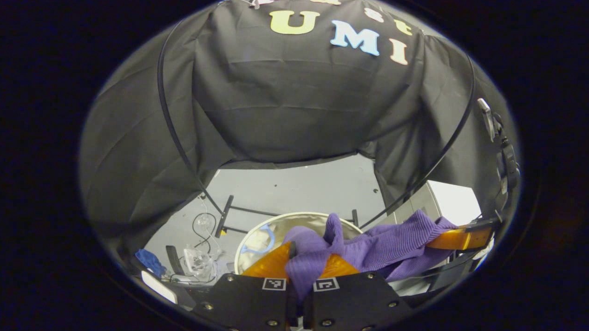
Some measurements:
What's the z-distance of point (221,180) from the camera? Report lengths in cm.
113.6

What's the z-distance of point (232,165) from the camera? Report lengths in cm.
121.9

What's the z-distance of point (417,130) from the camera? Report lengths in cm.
82.4

